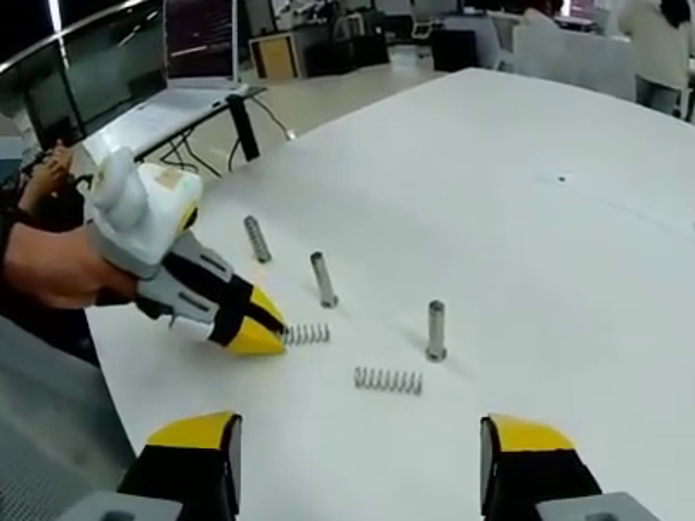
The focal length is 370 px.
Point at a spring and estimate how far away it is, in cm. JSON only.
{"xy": [366, 376], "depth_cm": 27.6}
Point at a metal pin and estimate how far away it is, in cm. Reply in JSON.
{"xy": [328, 296], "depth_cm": 33.4}
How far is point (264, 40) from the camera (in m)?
4.475
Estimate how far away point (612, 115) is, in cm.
64.1
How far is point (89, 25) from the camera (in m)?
3.652
